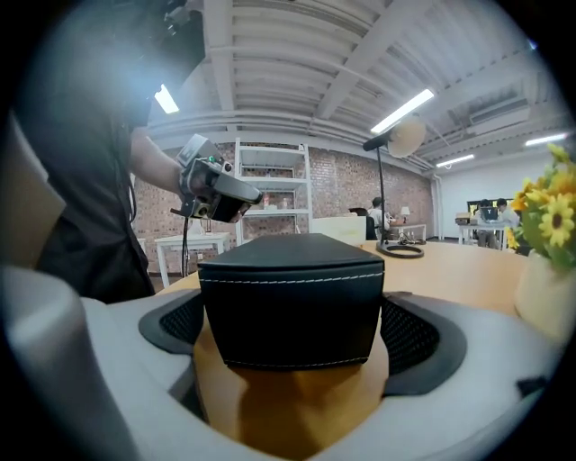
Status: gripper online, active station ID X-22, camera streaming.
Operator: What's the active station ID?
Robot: The active station ID is X-22.
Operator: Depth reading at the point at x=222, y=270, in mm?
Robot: around 80 mm
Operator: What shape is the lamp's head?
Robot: Round, like a disc
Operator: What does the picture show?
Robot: A gripper's fisheye view shows a black stitched case on a wooden table, with a person holding a device on the left, yellow flowers on the right, and a brick-walled workspace behind.
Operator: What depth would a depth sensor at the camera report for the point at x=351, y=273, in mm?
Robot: around 77 mm
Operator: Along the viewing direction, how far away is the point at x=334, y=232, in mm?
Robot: around 487 mm
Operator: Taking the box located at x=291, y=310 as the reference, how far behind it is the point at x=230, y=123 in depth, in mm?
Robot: around 1765 mm
